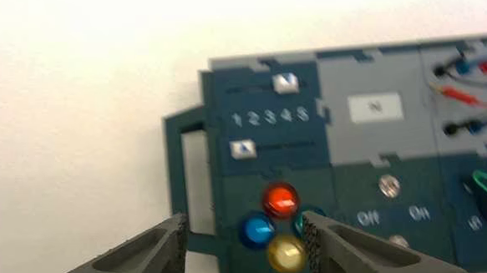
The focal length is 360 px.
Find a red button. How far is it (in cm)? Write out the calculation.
Location: (280, 201)
Edge pixels: (262, 200), (297, 200)
Size in the image = 297 - 262 = 35 px
Real size: about 3.0 cm
Distance from the camera = focal length * real size / size in the image = 360 * 3.0 / 35 = 30.9 cm
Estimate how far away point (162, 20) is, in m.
0.43
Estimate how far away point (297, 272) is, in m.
0.31
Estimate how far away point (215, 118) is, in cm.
32.9
